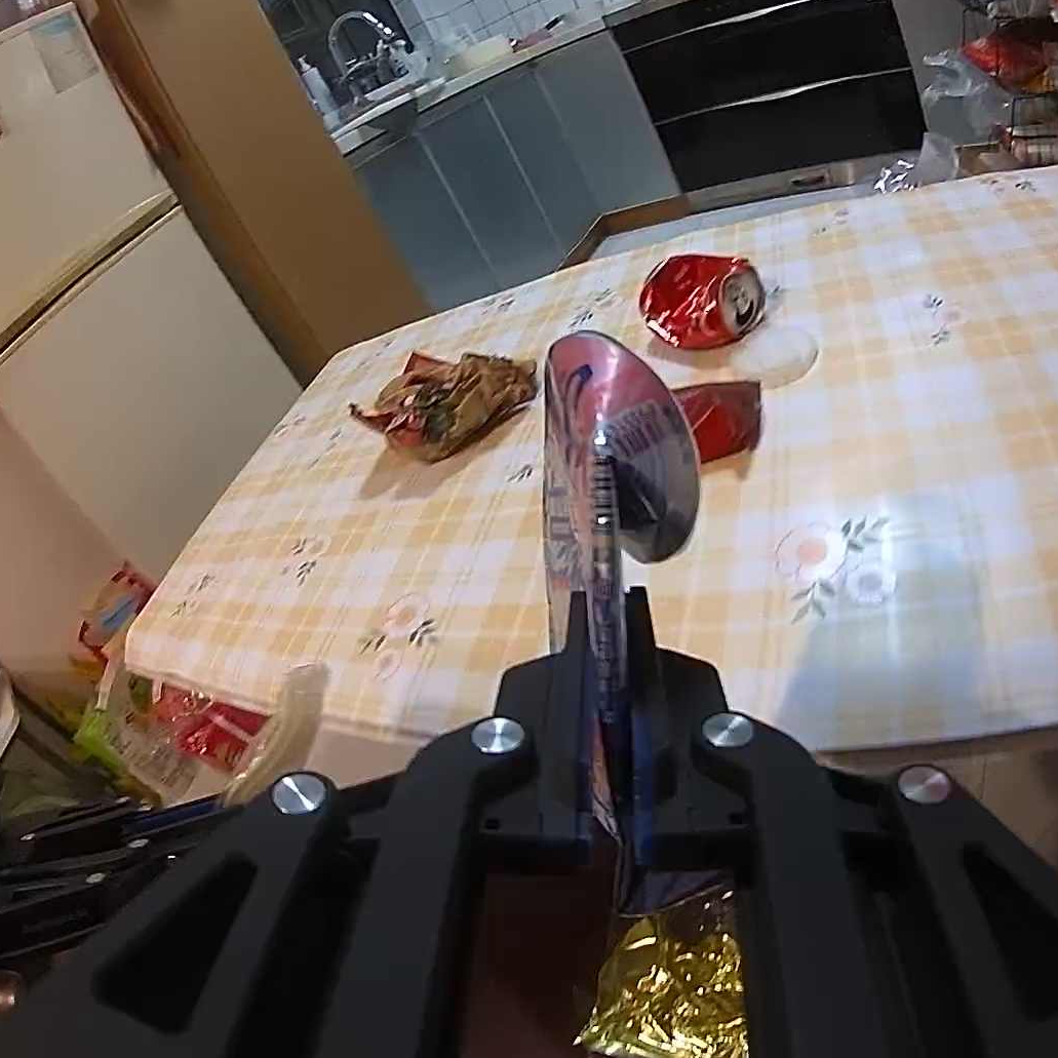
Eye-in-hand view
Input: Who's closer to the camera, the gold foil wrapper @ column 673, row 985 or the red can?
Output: the gold foil wrapper
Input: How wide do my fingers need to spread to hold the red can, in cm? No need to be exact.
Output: 11 centimeters
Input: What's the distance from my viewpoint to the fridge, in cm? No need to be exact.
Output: 80 centimeters
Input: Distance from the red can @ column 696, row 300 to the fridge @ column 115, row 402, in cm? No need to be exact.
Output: 92 centimeters
